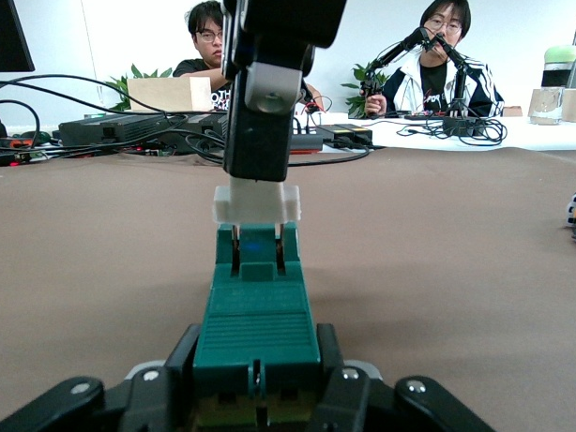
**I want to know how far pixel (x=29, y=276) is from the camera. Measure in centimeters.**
24.0 centimeters.

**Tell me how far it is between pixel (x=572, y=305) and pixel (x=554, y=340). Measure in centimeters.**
4.1 centimeters.

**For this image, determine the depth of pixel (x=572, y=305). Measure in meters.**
0.196 meters.

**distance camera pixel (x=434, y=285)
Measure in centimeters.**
22.0 centimeters.

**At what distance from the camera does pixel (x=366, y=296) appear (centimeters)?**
21.1 centimeters.

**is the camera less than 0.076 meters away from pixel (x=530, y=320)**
No.

